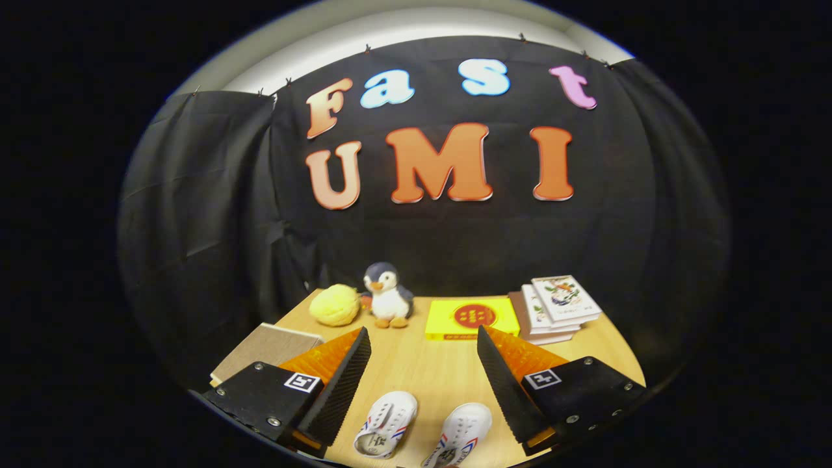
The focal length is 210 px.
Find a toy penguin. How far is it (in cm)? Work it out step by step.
Position in the image: (389, 294)
Opposite edges: (371, 299), (409, 290)
Size in pixels = √((409 - 371)² + (299 - 290)²) = 39 px
Physical size ≈ 12.0 cm
Depth = focal length × physical size / size in pixels = 210 × 12.0 / 39 = 64.6 cm
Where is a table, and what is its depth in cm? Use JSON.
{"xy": [429, 370], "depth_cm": 41.7}
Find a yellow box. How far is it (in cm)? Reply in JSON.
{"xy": [472, 318], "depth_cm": 55.2}
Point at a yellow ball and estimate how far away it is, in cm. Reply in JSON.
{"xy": [334, 304], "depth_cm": 58.8}
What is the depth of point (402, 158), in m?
0.73
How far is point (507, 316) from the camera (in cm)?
53.7
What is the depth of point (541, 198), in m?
0.65
